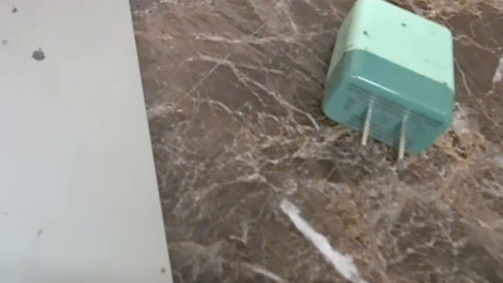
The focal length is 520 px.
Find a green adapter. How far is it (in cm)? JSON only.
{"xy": [390, 79], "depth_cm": 18.5}
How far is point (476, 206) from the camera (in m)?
0.19
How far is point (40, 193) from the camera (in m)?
0.15
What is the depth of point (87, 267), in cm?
14.3
